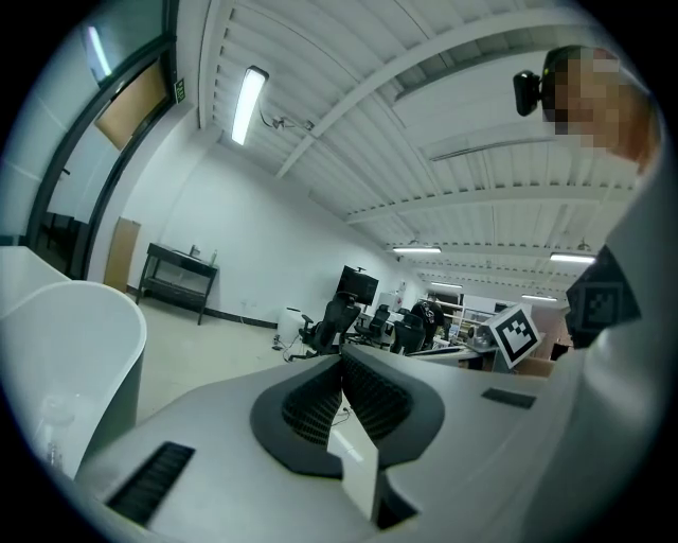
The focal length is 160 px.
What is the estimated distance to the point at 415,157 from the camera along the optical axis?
1591mm

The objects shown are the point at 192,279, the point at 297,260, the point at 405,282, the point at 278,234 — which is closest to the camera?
the point at 192,279

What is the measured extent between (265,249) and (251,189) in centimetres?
106.5

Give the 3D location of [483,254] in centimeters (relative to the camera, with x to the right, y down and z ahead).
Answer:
(296.5, -34.6, 269.3)

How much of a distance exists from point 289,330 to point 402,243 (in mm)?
3480

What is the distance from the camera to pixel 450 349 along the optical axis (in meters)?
0.214

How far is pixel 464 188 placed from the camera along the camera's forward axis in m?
1.690

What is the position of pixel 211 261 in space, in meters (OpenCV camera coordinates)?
(-1.751, -0.124, 1.819)

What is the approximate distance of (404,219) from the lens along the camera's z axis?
301.7 centimetres

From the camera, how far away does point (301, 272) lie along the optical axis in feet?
10.108

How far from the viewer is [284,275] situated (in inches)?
113.04

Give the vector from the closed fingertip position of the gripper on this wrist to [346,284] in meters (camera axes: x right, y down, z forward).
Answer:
(0.112, 0.245, 3.238)

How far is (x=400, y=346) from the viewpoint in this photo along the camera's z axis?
240.5 centimetres

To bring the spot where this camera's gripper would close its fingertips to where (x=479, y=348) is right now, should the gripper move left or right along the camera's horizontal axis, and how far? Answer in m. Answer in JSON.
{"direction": "right", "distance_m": 0.186}

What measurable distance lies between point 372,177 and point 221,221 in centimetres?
242.6

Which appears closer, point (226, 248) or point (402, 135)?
point (402, 135)

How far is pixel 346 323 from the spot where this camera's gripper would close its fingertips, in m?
1.893

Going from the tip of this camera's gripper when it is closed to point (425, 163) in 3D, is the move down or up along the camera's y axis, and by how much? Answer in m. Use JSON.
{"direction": "up", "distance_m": 1.346}

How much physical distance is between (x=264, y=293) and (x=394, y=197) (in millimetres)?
2796

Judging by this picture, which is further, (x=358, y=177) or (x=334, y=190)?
(x=334, y=190)

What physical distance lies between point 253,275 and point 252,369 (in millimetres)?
1570

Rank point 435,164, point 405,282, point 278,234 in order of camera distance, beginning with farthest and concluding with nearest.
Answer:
1. point 405,282
2. point 278,234
3. point 435,164

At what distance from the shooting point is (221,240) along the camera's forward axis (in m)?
2.160

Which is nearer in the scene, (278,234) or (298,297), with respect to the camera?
(278,234)

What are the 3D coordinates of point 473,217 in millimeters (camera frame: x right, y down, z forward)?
(2181, -873, 2151)

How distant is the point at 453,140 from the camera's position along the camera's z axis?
971 mm

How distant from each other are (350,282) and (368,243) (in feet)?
4.407
